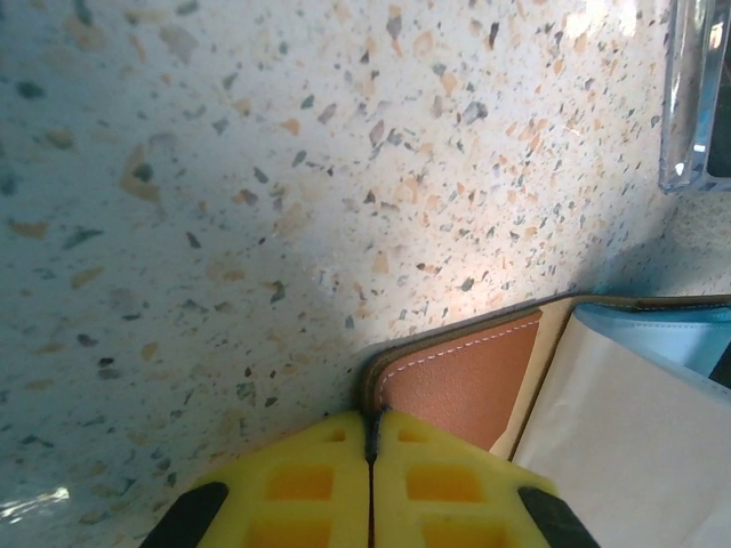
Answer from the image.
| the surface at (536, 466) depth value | 13.8 centimeters. |
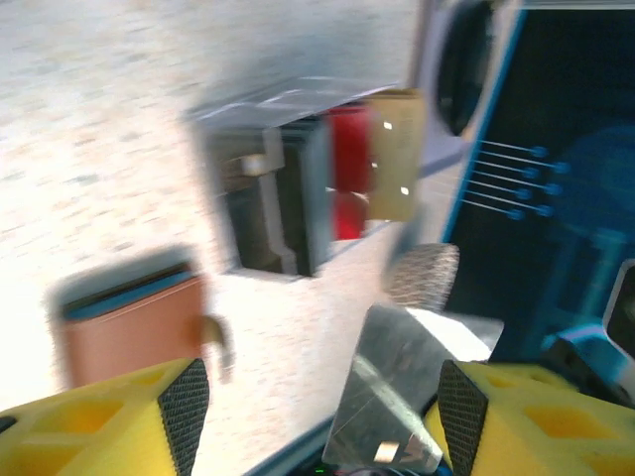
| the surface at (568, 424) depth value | 6.8 centimeters. |
